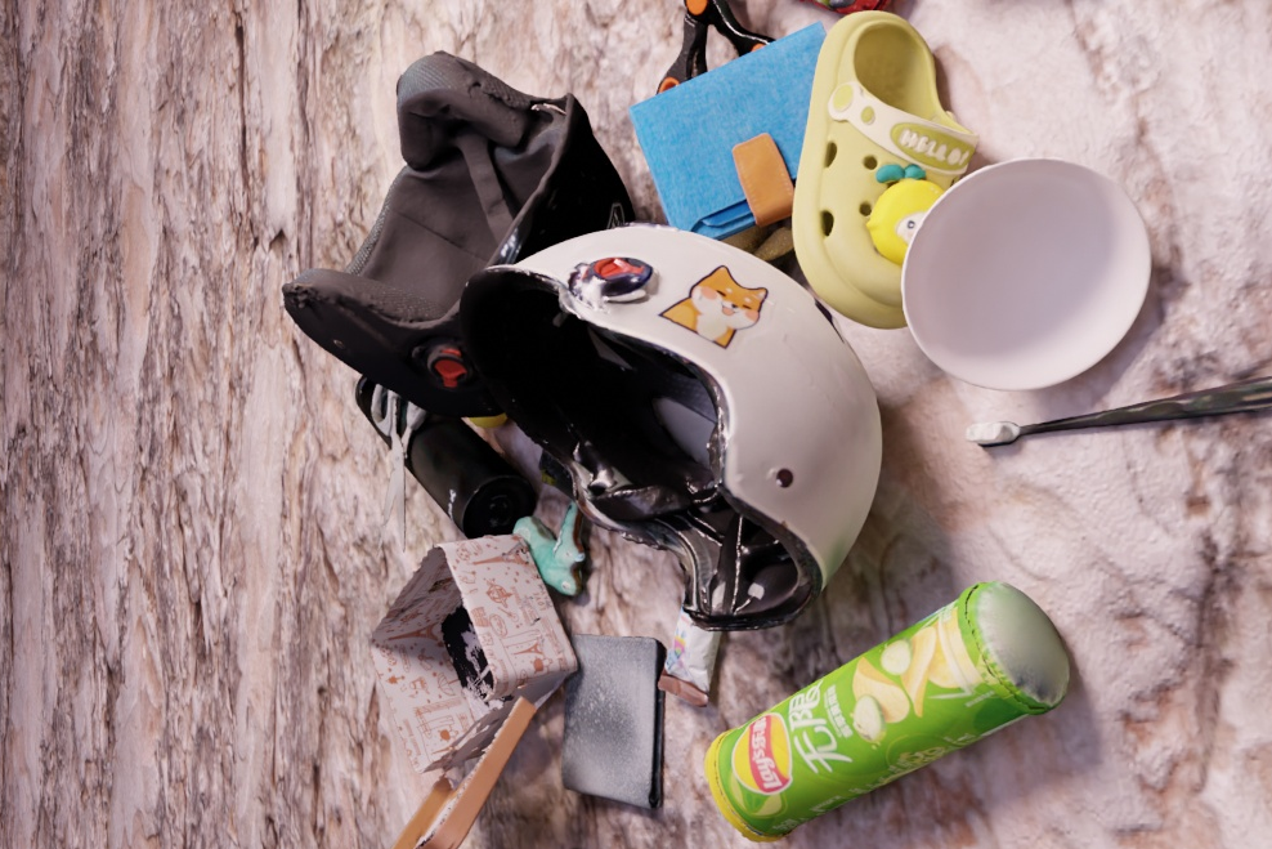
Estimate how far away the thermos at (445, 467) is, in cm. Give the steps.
Opposite edges: (361, 377), (513, 528)
Physical size across the view ≈ 19.1 cm
Size in pixels = sqrt((513 - 361)^2 + (528 - 377)^2) = 214 px
Focal length ≈ 1180 px
Depth = focal length * physical size / size in pixels = 1180 * 19.1 / 214 = 105.3 cm
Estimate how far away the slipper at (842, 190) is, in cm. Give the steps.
Opposite edges: (902, 18), (852, 321)
Physical size across the view ≈ 17.2 cm
Size in pixels = sqrt((902 - 852)^2 + (321 - 18)^2) = 307 px
Depth = focal length * physical size / size in pixels = 1180 * 17.2 / 307 = 66.1 cm
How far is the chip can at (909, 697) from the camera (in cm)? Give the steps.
Opposite edges: (714, 800), (1056, 627)
Physical size across the view ≈ 21.3 cm
Size in pixels = sqrt((1056 - 714)^2 + (800 - 627)^2) = 383 px
Depth = focal length * physical size / size in pixels = 1180 * 21.3 / 383 = 65.6 cm
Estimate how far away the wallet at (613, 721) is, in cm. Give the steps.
Opposite edges: (614, 636), (611, 800)
Physical size across the view ≈ 12.0 cm
Size in pixels = sqrt((614 - 611)^2 + (800 - 636)^2) = 164 px
Depth = focal length * physical size / size in pixels = 1180 * 12.0 / 164 = 86.3 cm
